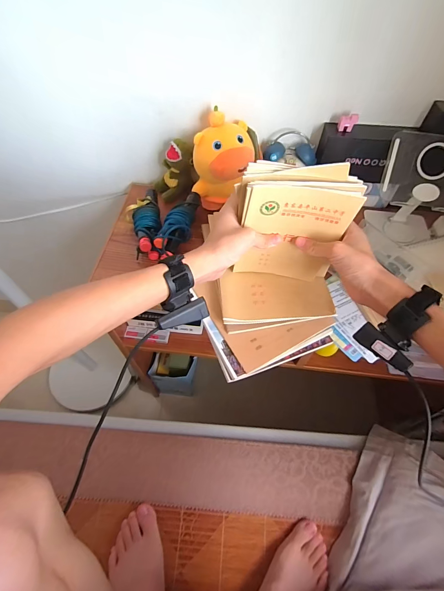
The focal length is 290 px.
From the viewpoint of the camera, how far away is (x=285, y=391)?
125.1 centimetres

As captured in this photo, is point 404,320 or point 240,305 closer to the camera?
point 404,320

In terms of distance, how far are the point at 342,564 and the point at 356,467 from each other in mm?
165

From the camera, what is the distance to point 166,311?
0.379 m

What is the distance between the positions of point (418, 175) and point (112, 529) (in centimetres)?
90.3

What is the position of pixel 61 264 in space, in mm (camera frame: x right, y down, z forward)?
(-474, -91, 850)

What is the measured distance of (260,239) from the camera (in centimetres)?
41.3

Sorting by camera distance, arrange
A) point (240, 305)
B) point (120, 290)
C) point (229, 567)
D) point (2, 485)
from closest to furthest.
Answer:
point (2, 485)
point (120, 290)
point (240, 305)
point (229, 567)

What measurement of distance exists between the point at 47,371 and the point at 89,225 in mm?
560

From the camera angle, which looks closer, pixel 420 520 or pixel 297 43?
pixel 420 520

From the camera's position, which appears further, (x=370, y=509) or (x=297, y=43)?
(x=297, y=43)

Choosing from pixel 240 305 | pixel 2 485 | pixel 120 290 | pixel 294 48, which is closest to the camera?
pixel 2 485

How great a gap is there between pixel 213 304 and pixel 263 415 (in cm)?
92.8

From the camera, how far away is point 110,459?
1.988 ft

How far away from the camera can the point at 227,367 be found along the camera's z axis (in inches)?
17.39

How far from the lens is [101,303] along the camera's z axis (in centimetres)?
30.2

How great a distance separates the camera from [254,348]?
0.462 metres

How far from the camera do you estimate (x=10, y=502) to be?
20.9 centimetres

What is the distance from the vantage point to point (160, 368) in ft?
3.570

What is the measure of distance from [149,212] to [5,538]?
53.3 cm

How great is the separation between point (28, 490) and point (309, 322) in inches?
16.32

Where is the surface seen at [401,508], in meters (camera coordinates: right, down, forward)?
(0.330, 0.392, 0.529)

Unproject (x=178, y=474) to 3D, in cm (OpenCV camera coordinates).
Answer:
(-9.1, 38.0, 61.0)
